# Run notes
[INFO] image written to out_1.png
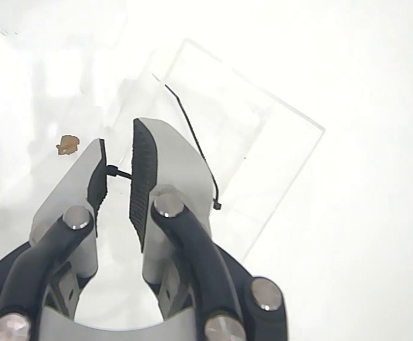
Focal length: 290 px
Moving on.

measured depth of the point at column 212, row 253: 8.1 cm.
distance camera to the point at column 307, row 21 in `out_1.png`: 19.9 cm.
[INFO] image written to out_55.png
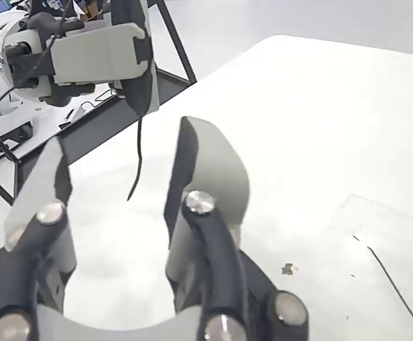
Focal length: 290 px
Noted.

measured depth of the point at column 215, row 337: 6.8 cm.
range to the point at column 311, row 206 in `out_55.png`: 35.5 cm.
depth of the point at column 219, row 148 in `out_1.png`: 20.6 cm.
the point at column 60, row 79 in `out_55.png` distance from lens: 12.9 cm.
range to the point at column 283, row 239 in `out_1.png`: 26.0 cm.
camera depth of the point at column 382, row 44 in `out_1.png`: 23.2 cm.
